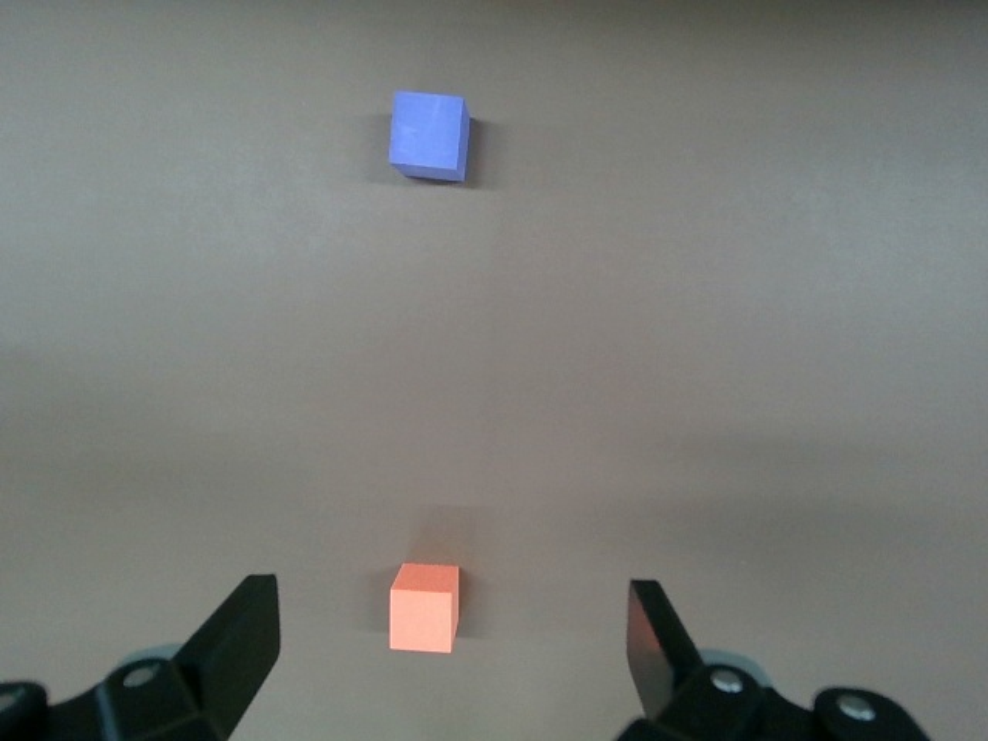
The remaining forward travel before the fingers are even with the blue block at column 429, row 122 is 37.3 cm.
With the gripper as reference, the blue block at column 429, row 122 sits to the left.
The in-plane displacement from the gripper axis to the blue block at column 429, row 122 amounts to 4.4 cm left and 23.1 cm up.
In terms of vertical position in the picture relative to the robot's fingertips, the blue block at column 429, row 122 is further up.
